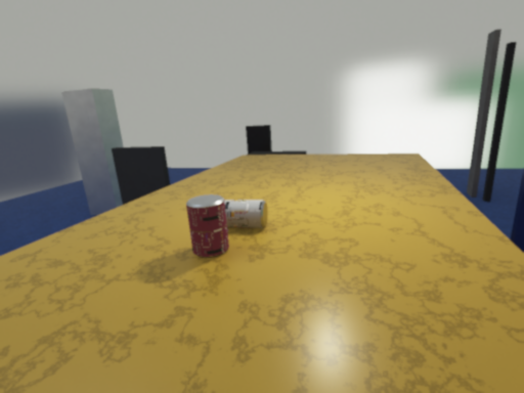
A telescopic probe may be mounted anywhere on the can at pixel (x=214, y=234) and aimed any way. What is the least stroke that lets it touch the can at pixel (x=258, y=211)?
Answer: 0.060m
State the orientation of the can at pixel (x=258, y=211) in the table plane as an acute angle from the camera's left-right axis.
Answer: 12°
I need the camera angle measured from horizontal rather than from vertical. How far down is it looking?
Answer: 16°
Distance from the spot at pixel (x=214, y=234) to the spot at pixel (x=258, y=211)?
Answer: 0.143m
